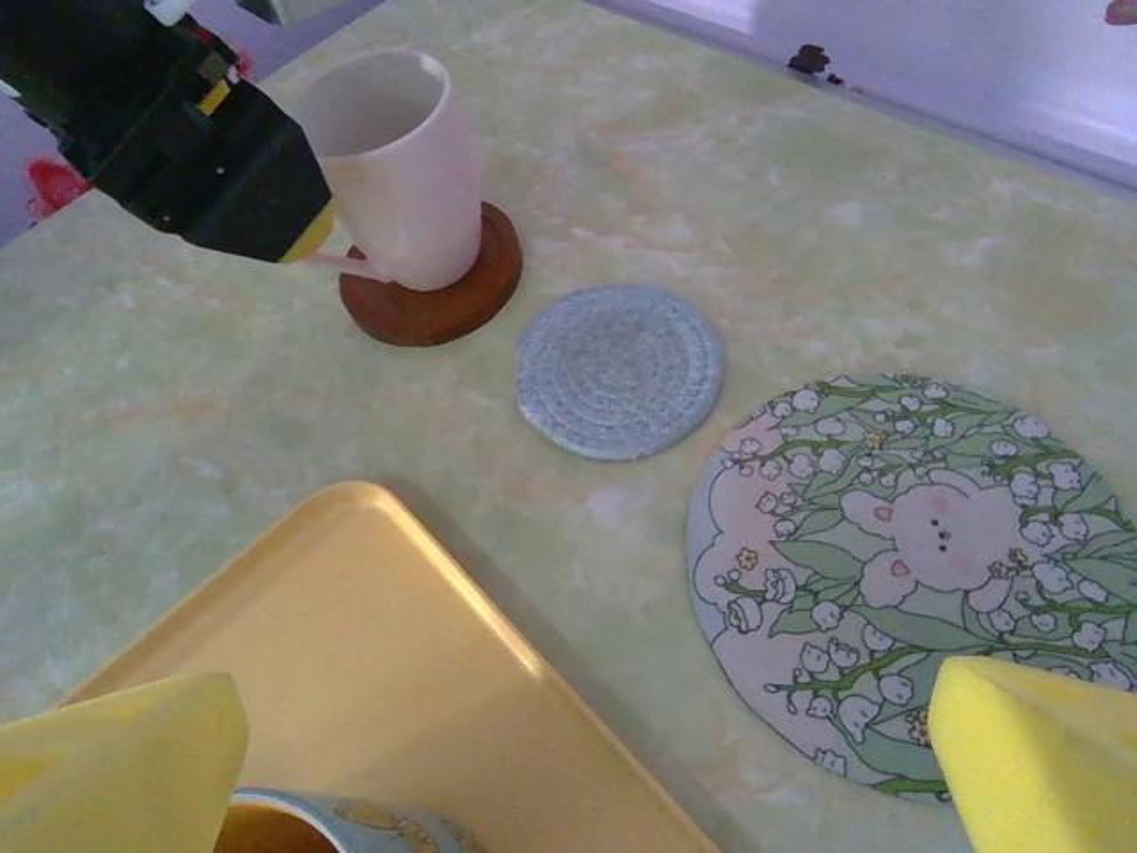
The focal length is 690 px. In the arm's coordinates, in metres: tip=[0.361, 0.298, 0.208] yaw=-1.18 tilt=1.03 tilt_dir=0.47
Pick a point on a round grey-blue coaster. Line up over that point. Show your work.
Round grey-blue coaster: pixel (622, 363)
Going straight down, the gripper lands at: (662, 817)
Offset right in the picture ≈ -0.003 m
Offset up in the picture ≈ 0.201 m
Picture right, in the arm's axes = (cos(yaw), sin(yaw)) = (cos(-1.18), sin(-1.18)) = (0.381, -0.925)
Picture up, in the arm's axes = (-sin(yaw), cos(yaw)) = (0.925, 0.381)
Move = offset right × picture right + offset up × picture up = -0.003 × (0.381, -0.925) + 0.201 × (0.925, 0.381) = (0.185, 0.079) m
Goal = tip + move = (0.361, 0.298) + (0.185, 0.079) = (0.546, 0.377) m
Length of the move = √(0.185² + 0.079²) = 0.201 m
Already lined up (within 0.02 m)? 0.201 ≥ 0.02, so no
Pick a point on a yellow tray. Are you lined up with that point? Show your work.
Yellow tray: pixel (388, 685)
Going straight down, the gripper lands at: (662, 817)
Offset right in the picture ≈ -0.110 m
Offset up in the picture ≈ 0.052 m
Picture right, in the arm's axes = (cos(yaw), sin(yaw)) = (cos(-1.18), sin(-1.18)) = (0.381, -0.925)
Picture up, in the arm's axes = (-sin(yaw), cos(yaw)) = (0.925, 0.381)
Move = offset right × picture right + offset up × picture up = -0.110 × (0.381, -0.925) + 0.052 × (0.925, 0.381) = (0.006, 0.122) m
Goal = tip + move = (0.361, 0.298) + (0.006, 0.122) = (0.367, 0.420) m
Length of the move = √(0.006² + 0.122²) = 0.122 m
Lined up (within 0.02 m)? 0.122 ≥ 0.02, so no
